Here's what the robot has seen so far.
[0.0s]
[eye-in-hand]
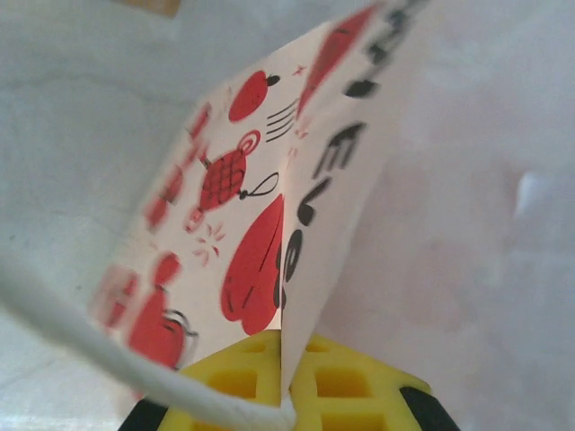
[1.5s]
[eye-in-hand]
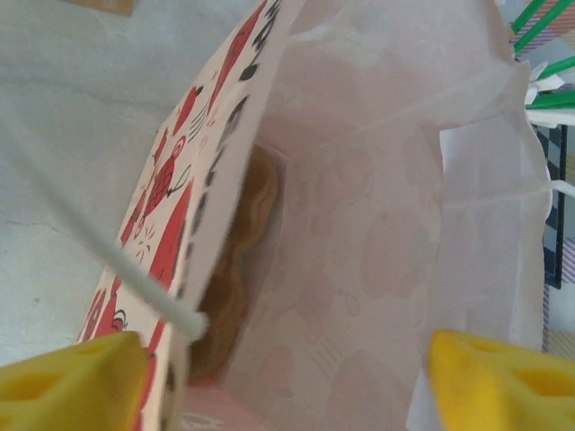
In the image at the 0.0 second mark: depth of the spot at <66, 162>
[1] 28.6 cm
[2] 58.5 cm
[1]
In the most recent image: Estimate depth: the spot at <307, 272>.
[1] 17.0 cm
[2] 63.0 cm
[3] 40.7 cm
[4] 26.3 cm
[4]
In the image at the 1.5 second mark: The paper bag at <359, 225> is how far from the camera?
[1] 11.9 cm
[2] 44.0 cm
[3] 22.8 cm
[3]
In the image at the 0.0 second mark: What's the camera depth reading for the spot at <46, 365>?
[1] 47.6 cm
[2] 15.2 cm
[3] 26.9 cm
[3]
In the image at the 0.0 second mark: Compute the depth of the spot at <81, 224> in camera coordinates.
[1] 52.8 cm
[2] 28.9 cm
[2]
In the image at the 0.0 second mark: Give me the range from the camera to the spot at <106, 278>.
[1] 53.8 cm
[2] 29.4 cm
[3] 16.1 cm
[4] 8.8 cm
[2]
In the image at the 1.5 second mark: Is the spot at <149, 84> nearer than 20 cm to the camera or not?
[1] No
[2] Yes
[1]
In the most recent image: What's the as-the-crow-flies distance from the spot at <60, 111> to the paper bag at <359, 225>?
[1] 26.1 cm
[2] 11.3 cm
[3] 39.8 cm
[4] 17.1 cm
[1]
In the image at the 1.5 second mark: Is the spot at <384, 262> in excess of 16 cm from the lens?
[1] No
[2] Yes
[2]
